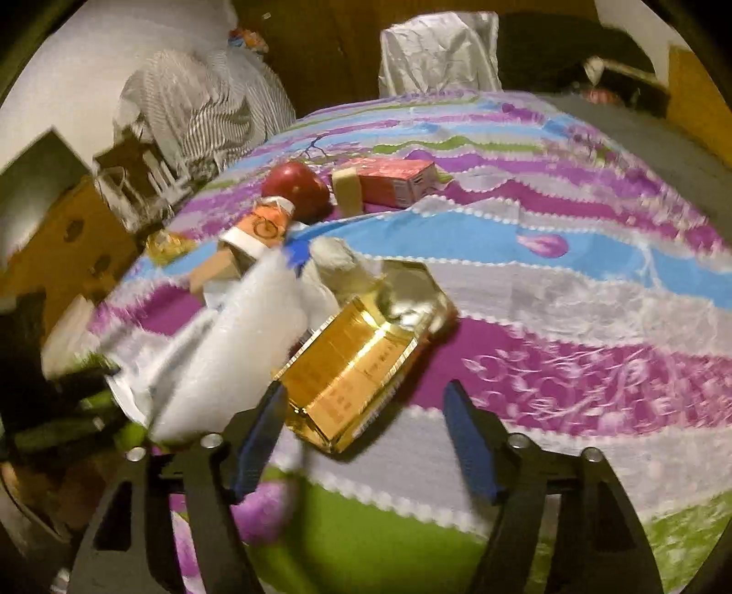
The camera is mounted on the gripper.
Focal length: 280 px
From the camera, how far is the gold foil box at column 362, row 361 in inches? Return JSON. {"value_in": 5.2}
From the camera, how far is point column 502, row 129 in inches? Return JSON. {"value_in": 15.8}
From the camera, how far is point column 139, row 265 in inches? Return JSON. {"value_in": 14.8}
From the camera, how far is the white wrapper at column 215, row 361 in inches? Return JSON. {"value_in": 4.6}
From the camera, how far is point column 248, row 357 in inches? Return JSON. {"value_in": 5.0}
